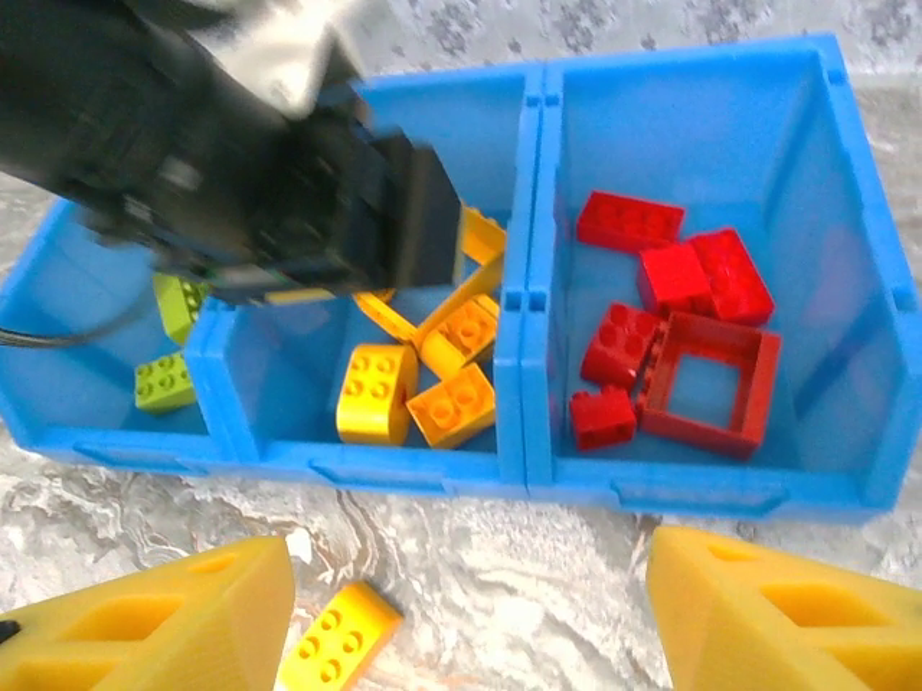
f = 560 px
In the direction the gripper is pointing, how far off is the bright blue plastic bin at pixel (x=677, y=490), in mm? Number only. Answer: 131
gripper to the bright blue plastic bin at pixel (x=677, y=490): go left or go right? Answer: right
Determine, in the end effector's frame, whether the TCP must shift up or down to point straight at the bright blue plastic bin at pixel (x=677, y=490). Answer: down
